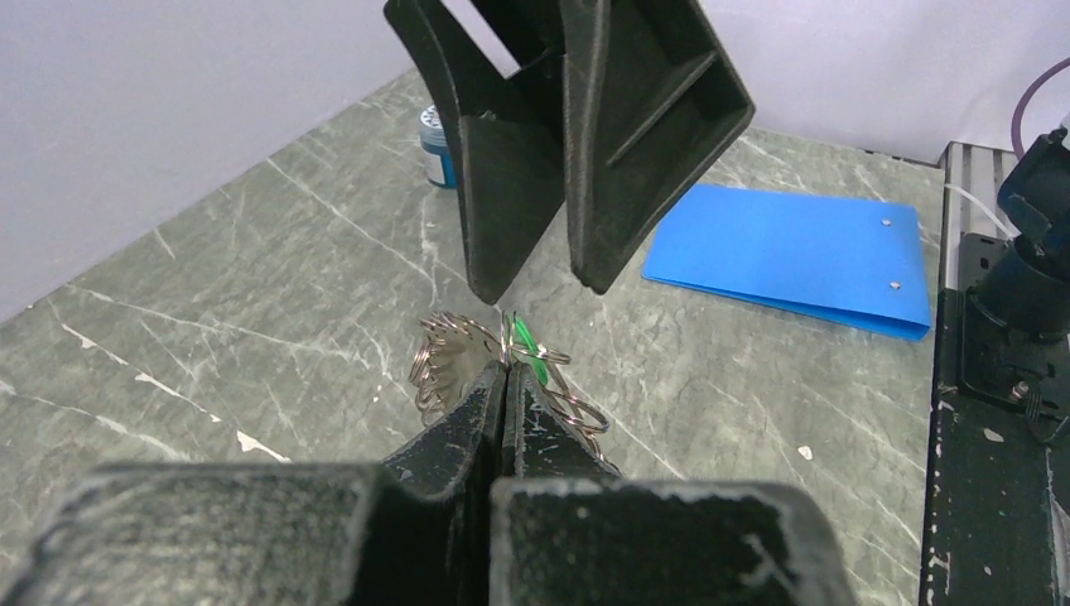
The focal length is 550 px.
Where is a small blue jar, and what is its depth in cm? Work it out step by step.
Location: (435, 171)
Endpoints: (426, 110), (443, 187)
Apparent size = √((443 - 426)² + (187 - 110)²) = 79 px
Physical size ≈ 8.1 cm
Distance from the camera = focal length · physical size / apparent size = 550 · 8.1 / 79 = 56.4 cm
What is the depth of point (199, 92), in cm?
55.8
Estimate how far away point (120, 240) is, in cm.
53.5
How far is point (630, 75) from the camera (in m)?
0.161
